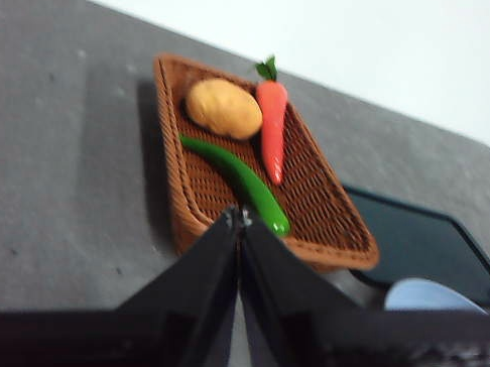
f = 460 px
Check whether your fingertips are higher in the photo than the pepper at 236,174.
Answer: no
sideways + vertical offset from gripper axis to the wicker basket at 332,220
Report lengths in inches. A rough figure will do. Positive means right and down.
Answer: 4, 7
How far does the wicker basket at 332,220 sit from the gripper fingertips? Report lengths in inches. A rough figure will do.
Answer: 13
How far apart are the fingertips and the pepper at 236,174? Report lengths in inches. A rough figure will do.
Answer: 13
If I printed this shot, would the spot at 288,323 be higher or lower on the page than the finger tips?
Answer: lower
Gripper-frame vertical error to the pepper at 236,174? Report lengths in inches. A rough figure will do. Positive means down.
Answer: 5
